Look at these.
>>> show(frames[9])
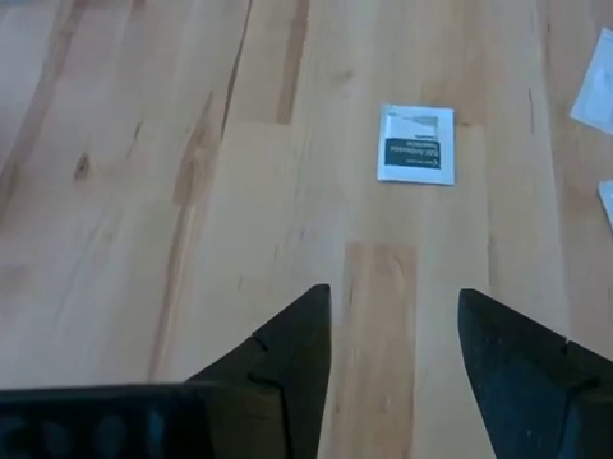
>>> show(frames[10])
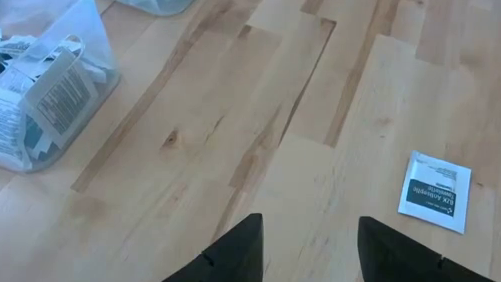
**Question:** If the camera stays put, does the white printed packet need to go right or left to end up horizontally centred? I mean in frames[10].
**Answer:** left

